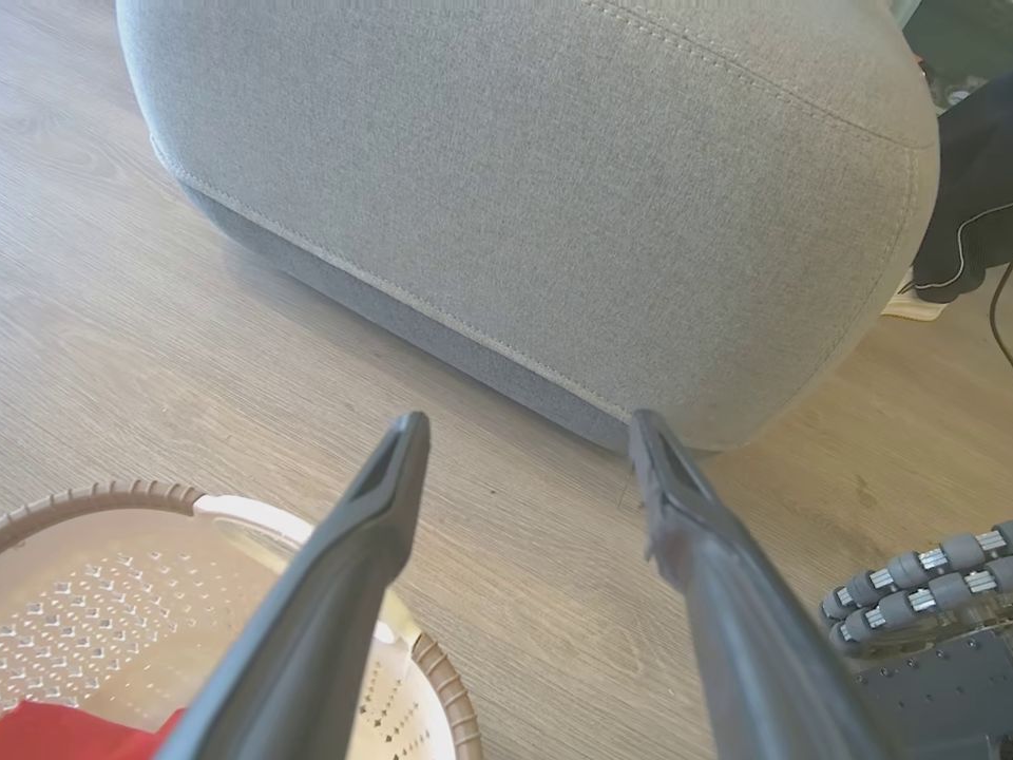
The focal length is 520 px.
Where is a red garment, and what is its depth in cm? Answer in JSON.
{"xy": [43, 732], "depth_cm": 23.3}
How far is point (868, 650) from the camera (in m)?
0.376
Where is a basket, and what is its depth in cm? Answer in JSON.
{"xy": [80, 610], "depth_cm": 24.1}
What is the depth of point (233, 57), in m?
0.329
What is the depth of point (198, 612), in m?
0.282
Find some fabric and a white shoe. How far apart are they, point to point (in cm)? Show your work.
Fabric: at (619, 183), depth ≈ 27.6 cm
White shoe: at (911, 309), depth ≈ 85.0 cm
Offset in the image plane ≈ 57.4 cm
Depth offset = 85.0 − 27.6 = 57.4 cm
Total distance = √(offset in the image plane² + depth offset²) = √(57.4² + 57.4²) = 81.2 cm
